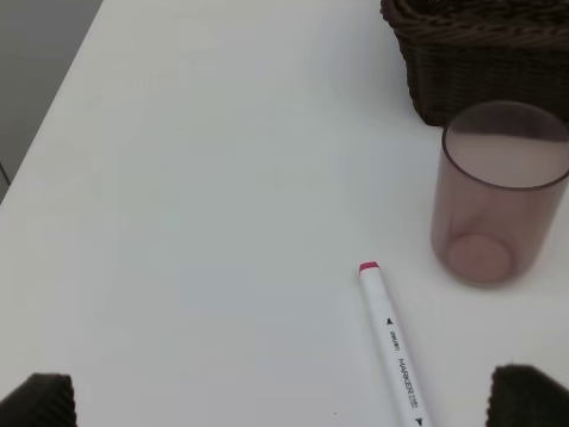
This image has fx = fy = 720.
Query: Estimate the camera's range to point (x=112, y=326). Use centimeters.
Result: 44.5 centimetres
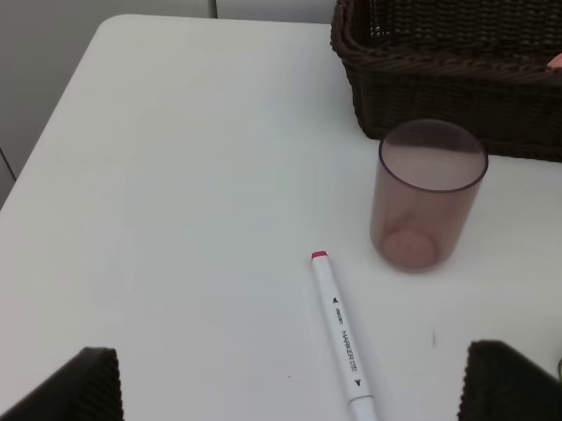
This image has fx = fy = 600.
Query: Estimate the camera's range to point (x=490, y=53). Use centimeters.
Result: 57.8 centimetres
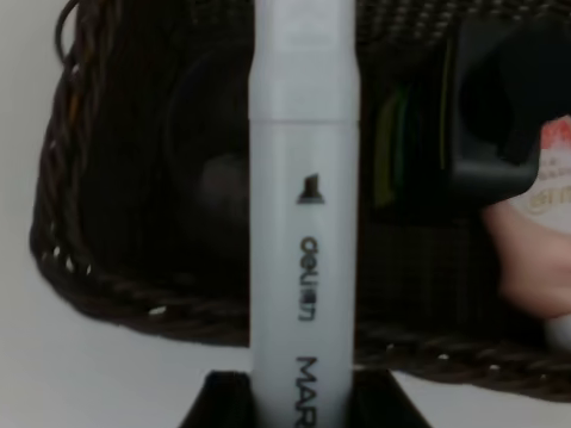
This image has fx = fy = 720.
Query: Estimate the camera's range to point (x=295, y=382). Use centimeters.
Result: 9.8 centimetres
